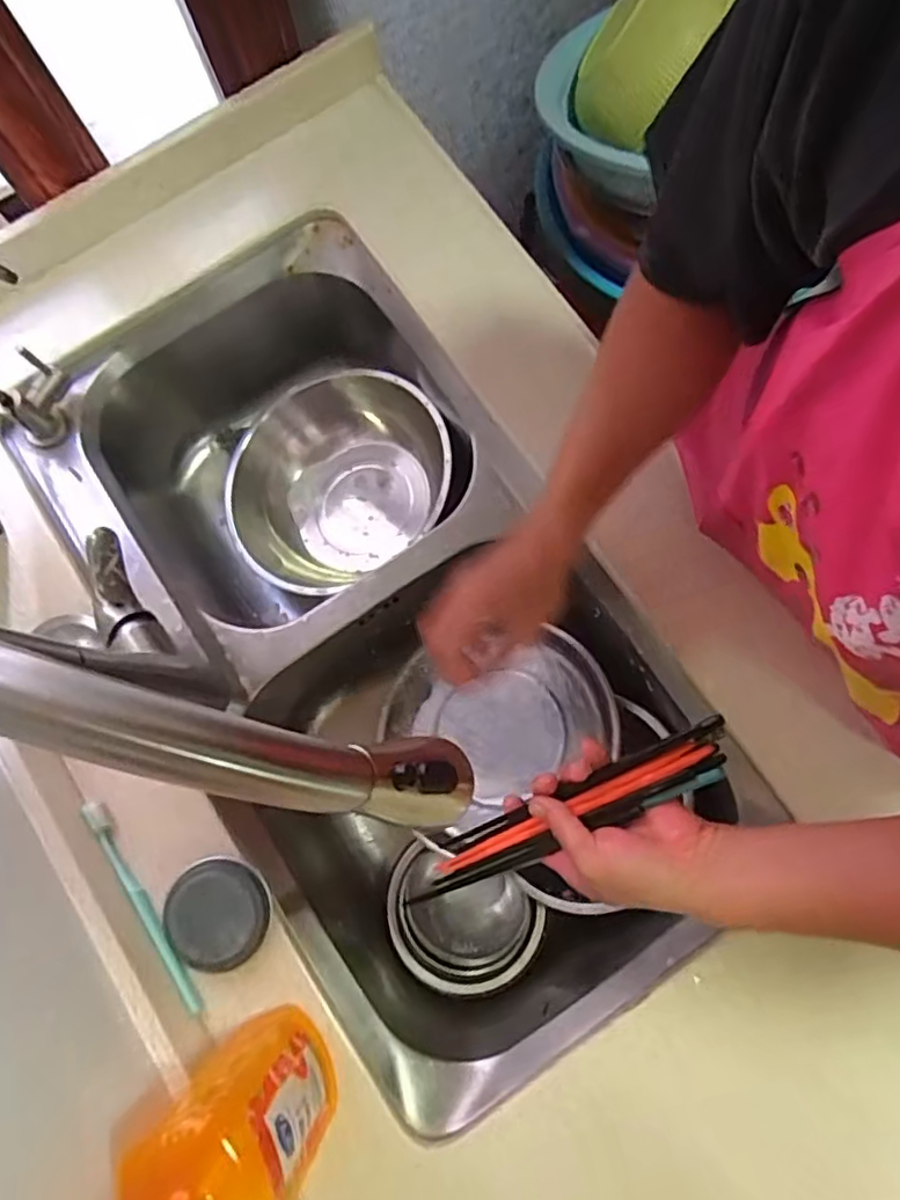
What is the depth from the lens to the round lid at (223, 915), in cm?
54.3
